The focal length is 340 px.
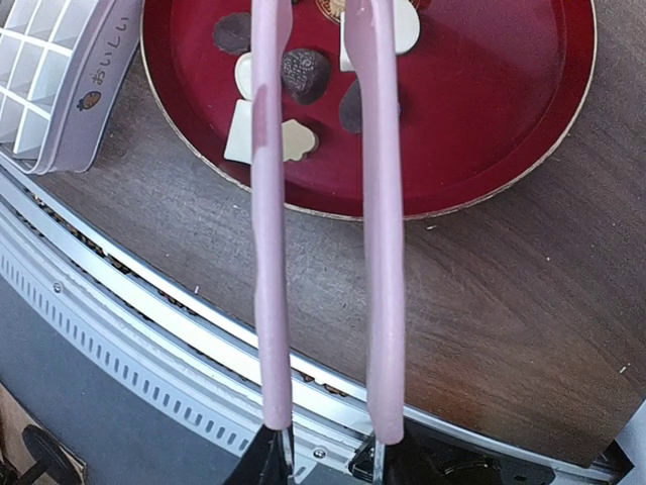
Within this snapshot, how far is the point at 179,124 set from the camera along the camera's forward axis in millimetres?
187

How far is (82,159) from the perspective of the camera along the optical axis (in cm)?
21.1

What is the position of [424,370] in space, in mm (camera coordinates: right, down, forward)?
(69, 93, 226)

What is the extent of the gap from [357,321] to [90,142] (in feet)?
0.79

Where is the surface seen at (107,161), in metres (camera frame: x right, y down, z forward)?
(-0.172, -0.061, 0.224)

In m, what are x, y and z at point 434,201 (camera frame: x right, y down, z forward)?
(0.061, -0.022, 0.190)

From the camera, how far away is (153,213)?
22.7 centimetres

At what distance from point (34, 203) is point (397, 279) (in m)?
0.35

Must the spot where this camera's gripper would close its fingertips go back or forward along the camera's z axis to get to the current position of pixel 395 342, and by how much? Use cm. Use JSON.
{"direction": "back", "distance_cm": 3.3}

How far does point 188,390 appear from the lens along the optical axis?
249 mm

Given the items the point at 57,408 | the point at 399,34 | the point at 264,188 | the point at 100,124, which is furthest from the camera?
the point at 57,408

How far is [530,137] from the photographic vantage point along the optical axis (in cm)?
18.2

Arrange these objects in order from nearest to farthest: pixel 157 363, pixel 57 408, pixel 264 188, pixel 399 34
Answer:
pixel 264 188, pixel 399 34, pixel 157 363, pixel 57 408

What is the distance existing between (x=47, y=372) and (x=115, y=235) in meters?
0.22

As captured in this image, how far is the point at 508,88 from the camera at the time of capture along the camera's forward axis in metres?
0.18

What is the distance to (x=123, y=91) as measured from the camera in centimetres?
21.2

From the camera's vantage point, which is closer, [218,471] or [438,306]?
[438,306]

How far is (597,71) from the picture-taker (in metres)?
0.17

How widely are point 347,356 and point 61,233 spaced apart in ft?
0.87

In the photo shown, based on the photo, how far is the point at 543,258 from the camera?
7.92 inches

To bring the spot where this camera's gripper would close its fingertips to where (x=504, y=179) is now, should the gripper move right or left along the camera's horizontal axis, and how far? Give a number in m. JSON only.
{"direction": "right", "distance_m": 0.098}

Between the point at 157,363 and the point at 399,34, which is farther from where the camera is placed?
the point at 157,363

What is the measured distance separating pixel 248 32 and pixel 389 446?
21.0 cm

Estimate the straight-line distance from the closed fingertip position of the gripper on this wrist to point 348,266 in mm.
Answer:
132

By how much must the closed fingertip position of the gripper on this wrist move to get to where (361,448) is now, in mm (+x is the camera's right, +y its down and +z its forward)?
(25, 112, 146)

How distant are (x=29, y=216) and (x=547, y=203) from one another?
438 mm

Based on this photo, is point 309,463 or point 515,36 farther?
point 309,463
